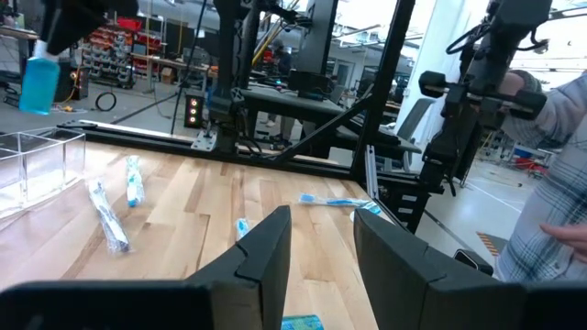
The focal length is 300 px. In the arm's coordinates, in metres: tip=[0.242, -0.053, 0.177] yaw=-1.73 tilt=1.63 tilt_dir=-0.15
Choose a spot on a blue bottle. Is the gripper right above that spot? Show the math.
Blue bottle: at (38, 81)
Where the gripper would land: below the picture
Offset right in the picture ≈ -0.329 m
Offset up in the picture ≈ 0.274 m
Picture right, in the arm's axes = (cos(yaw), sin(yaw)) = (cos(-1.73), sin(-1.73)) = (-0.159, -0.987)
Picture up, in the arm's axes = (-sin(yaw), cos(yaw)) = (0.987, -0.159)
Move = offset right × picture right + offset up × picture up = -0.329 × (-0.159, -0.987) + 0.274 × (0.987, -0.159) = (0.323, 0.281) m
Goal = tip + move = (0.242, -0.053) + (0.323, 0.281) = (0.565, 0.228) m
Distance to move = √(0.323² + 0.281²) = 0.428 m
Lined up (within 0.02 m)? 0.428 ≥ 0.02, so no
